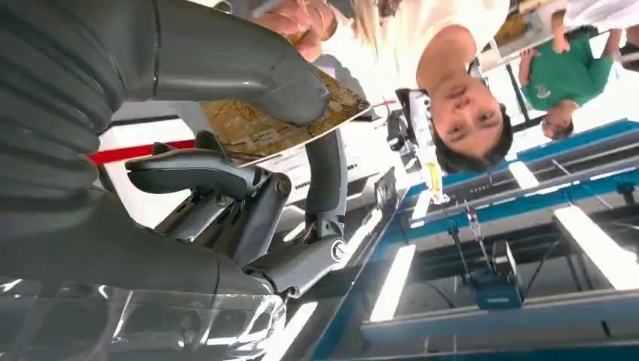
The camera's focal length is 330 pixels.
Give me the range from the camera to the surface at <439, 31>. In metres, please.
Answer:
0.772 m
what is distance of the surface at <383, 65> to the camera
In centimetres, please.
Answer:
83.9 cm
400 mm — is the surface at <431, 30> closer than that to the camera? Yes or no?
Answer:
no
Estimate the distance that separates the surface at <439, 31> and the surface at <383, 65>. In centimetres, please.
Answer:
15.2 cm
